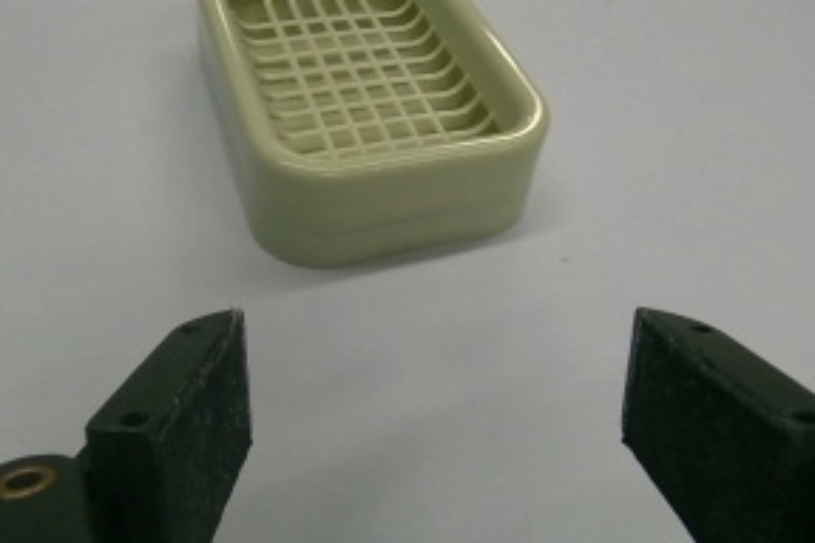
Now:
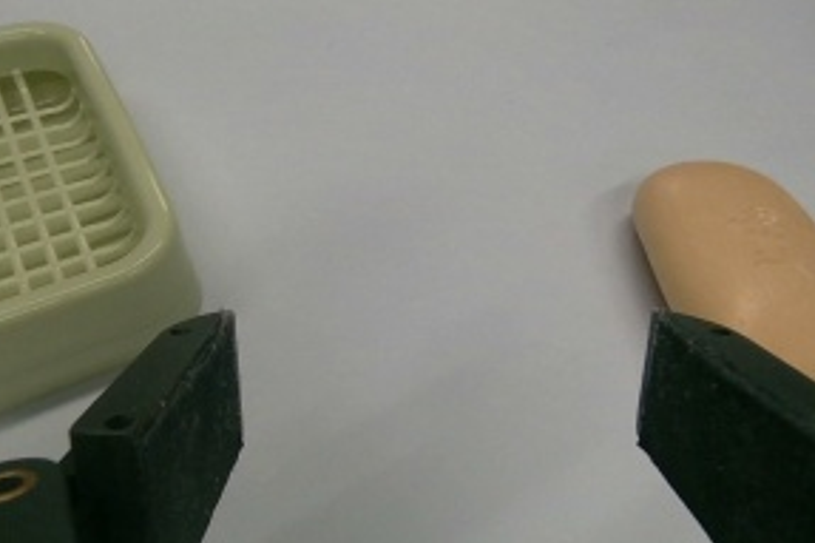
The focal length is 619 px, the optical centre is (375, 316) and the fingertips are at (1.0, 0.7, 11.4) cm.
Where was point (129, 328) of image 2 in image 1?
[489, 200]
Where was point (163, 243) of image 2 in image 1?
[541, 124]
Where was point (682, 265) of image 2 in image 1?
out of view
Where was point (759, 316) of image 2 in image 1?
out of view
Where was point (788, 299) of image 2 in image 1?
out of view
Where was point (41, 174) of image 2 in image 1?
[389, 65]
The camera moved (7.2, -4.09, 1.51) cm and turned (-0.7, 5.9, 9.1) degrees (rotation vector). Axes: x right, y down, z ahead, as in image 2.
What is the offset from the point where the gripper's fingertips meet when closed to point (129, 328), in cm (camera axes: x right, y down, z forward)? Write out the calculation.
Match in image 1: (489, 200)
Lens distortion: small
Without the rotation = (489, 200) rotated by (0.7, -5.9, -9.1) degrees = (404, 182)
Disparity in x = 404 - 129 = 275 px
Pixels from centre = 404 - 375 = 29 px
Depth = (focal length × move right - pixels from centre × move ahead) / disparity = (619 × 7.2 - 29 × 1.51) / 275 = (4456.8 - 43.79) / 275 = 4413.01 / 275 = 16.0 cm
Right of the camera = (x - centre x) × depth / focal length = (129 - 375) × 16.0 / 619 = -6.4 cm
Down from the camera = (y - centre y) × depth / focal length = (328 - 316) × 16.0 / 619 = 0.3 cm
Offset = (right, down, depth) - fingertips = (-6.4, 0.3, 16.0) - (1.0, 0.7, 11.4) = (-7.4, -0.4, 4.6) cm
Is that point where the fingertips would close? no
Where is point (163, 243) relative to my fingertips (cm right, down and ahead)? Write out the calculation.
Match in image 1: (541, 124)
Lens distortion: small
Without the rotation = (541, 124) rotated by (0.7, -5.9, -9.1) degrees = (443, 101)
Disparity in x = 443 - 163 = 280 px
Pixels from centre = 443 - 375 = 68 px
Depth = (focal length × move right - pixels from centre × move ahead) / disparity = (619 × 7.2 - 68 × 1.51) / 280 = (4456.8 - 102.68) / 280 = 4354.12 / 280 = 15.6 cm
Right of the camera = (x - centre x) × depth / focal length = (163 - 375) × 15.6 / 619 = -5.3 cm
Down from the camera = (y - centre y) × depth / focal length = (243 - 316) × 15.6 / 619 = -1.8 cm
Offset = (right, down, depth) - fingertips = (-5.3, -1.8, 15.6) - (1.0, 0.7, 11.4) = (-6.3, -2.5, 4.2) cm
Is that point where the fingertips would close? no
